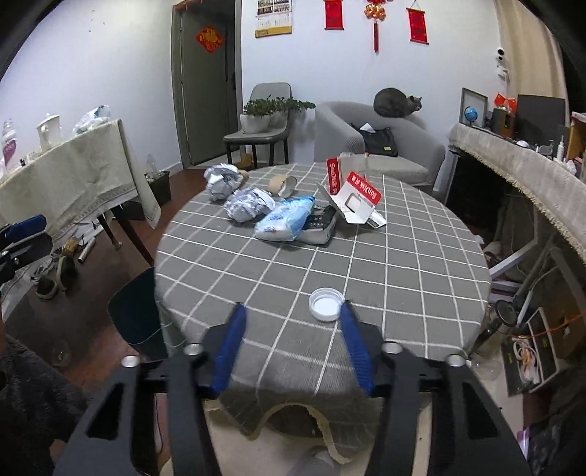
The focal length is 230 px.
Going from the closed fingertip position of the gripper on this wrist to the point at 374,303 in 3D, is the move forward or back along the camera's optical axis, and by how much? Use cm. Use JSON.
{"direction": "forward", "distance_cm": 6.3}

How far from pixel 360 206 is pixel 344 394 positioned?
226mm

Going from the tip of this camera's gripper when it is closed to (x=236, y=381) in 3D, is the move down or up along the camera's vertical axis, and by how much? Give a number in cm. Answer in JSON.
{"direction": "down", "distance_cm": 6.4}

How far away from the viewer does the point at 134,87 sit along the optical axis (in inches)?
50.30

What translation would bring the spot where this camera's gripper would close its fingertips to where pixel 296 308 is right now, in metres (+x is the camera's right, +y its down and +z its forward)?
(0.002, 0.017, 0.061)

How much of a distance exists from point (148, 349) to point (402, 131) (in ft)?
5.40

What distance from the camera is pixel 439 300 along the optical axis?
18.8 cm

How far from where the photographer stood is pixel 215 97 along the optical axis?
2.16 meters

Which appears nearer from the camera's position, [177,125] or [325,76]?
[325,76]

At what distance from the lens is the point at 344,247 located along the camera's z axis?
26.0cm

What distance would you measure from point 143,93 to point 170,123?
20.14 inches

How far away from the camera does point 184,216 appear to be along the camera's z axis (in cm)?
32.5

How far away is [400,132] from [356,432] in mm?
1542

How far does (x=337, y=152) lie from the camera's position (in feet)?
3.25

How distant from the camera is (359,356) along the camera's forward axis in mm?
81

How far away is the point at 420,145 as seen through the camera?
1.10m

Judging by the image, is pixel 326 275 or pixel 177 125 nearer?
pixel 326 275

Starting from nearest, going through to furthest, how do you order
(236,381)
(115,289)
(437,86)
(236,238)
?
(236,381) < (236,238) < (115,289) < (437,86)

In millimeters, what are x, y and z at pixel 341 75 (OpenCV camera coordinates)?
(362, -1258, 1273)

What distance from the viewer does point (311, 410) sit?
0.984 feet

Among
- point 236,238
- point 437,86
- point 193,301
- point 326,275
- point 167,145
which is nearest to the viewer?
point 193,301

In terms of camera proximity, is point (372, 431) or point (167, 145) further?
point (167, 145)

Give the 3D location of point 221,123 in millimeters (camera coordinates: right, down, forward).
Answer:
(-894, -1555, 2420)

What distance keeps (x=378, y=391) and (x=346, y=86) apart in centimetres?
179.5

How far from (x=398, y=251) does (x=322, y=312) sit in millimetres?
137

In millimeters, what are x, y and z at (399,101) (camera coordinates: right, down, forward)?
(699, -955, 1123)

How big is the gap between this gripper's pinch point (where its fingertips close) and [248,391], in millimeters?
82
